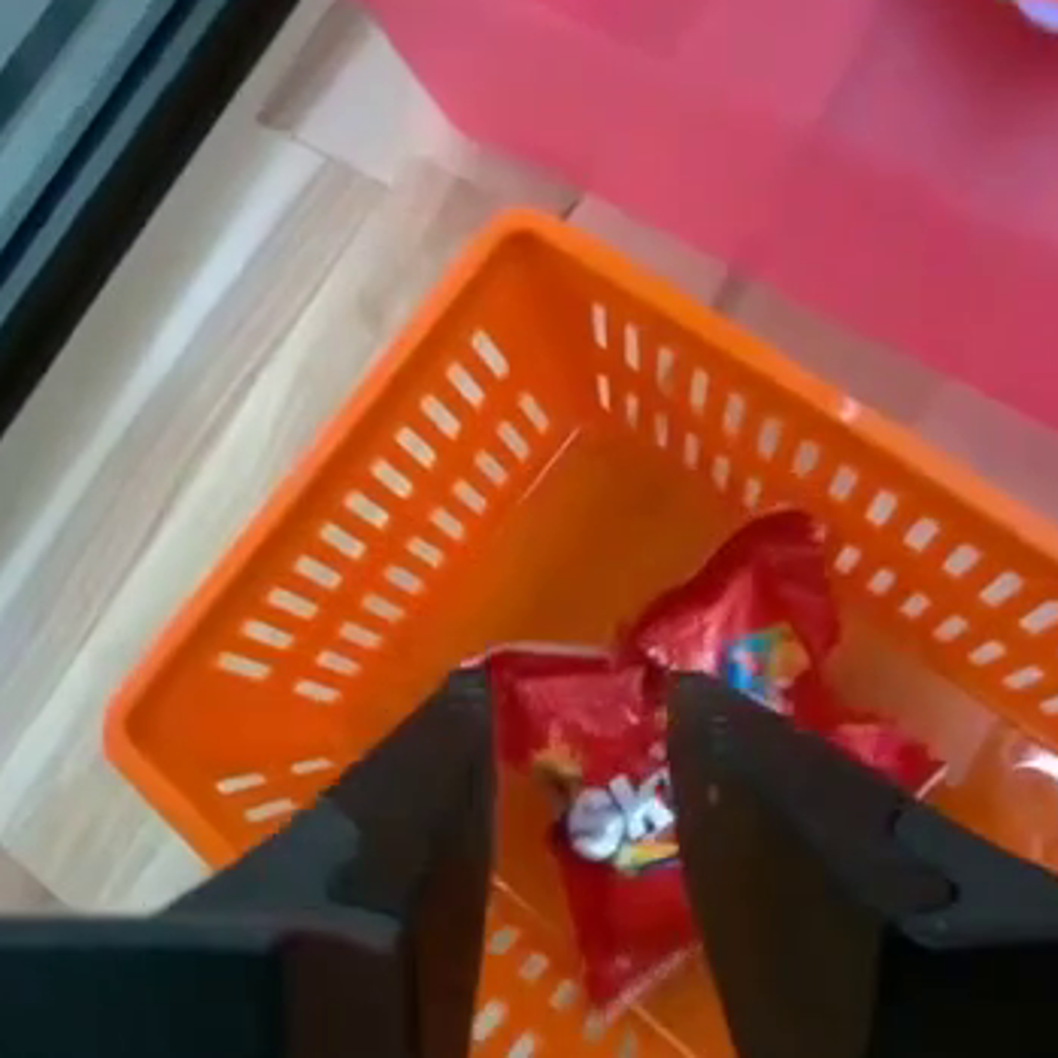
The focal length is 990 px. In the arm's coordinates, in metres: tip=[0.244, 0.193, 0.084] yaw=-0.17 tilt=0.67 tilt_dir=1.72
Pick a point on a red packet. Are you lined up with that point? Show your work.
Red packet: at (613, 835)
Spot straight below the gripper: (646, 752)
Offset right in the picture: about -0.007 m
Offset up in the picture: about -0.013 m
Picture right, in the arm's axes = (cos(yaw), sin(yaw)) = (cos(-0.17), sin(-0.17)) = (0.986, -0.169)
Picture up, in the arm's axes = (-sin(yaw), cos(yaw)) = (0.169, 0.986)
Move = offset right * picture right + offset up * picture up = -0.007 * (0.986, -0.169) + (-0.013) * (0.169, 0.986) = (-0.009, -0.012) m
Target = tip + move = (0.244, 0.193) + (-0.009, -0.012) = (0.235, 0.181) m
Length of the move = sqrt((-0.009)^2 + (-0.012)^2) = 0.015 m
Lined up (within 0.02 m)? 0.015 < 0.02, so yes
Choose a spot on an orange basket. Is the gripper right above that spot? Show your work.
Orange basket: at (301, 641)
Spot straight below the gripper: (646, 752)
Offset right in the picture: about -0.060 m
Offset up in the picture: about 0.021 m
Picture right, in the arm's axes = (cos(yaw), sin(yaw)) = (cos(-0.17), sin(-0.17)) = (0.986, -0.169)
Picture up, in the arm's axes = (-sin(yaw), cos(yaw)) = (0.169, 0.986)
Move = offset right * picture right + offset up * picture up = -0.060 * (0.986, -0.169) + 0.021 * (0.169, 0.986) = (-0.056, 0.031) m
Target = tip + move = (0.244, 0.193) + (-0.056, 0.031) = (0.188, 0.224) m
Length of the move = sqrt((-0.056)^2 + 0.031^2) = 0.064 m
Lined up (within 0.02 m)? 0.064 >= 0.02, so no
